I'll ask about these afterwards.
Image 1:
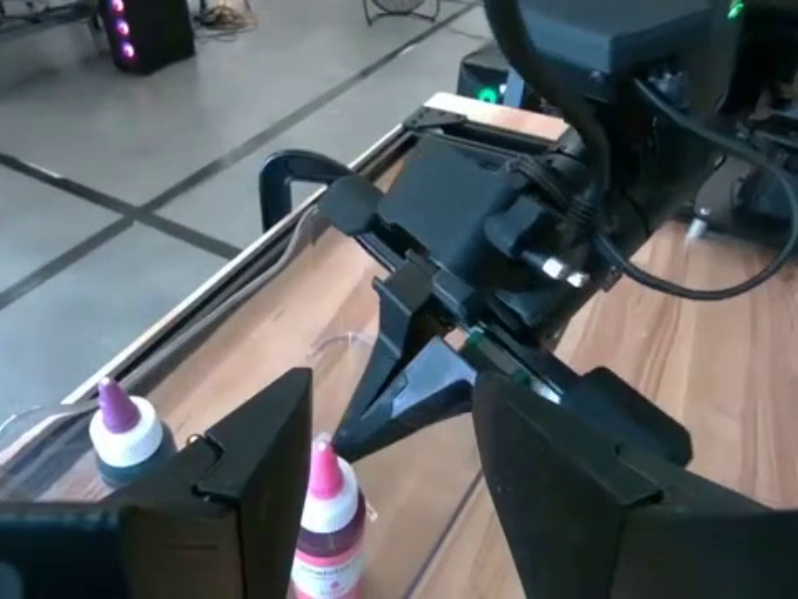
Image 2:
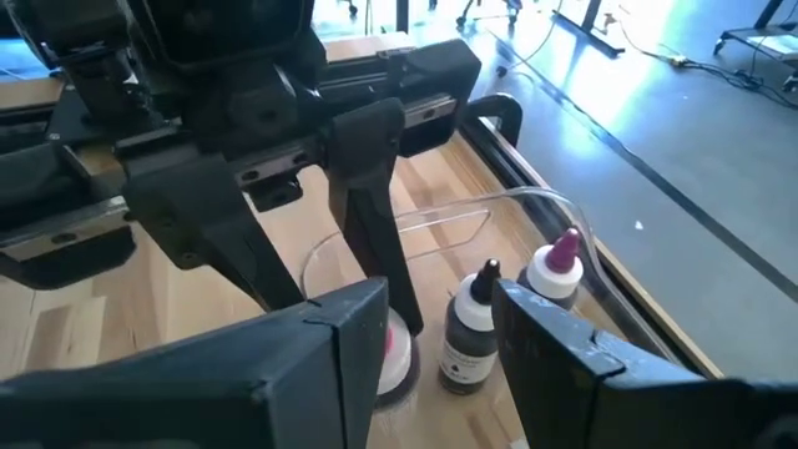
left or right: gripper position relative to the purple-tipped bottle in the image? left
